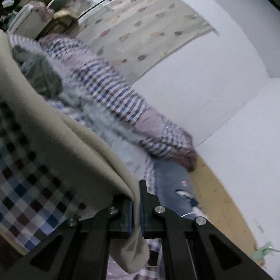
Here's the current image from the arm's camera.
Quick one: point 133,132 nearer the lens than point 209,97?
Yep.

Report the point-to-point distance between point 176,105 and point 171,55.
0.61 m.

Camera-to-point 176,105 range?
1.45 m.

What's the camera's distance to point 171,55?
1.27 m.

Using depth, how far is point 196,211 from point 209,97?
1.34 m.

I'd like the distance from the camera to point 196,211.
0.55 m.

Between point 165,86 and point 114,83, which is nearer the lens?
Point 114,83.

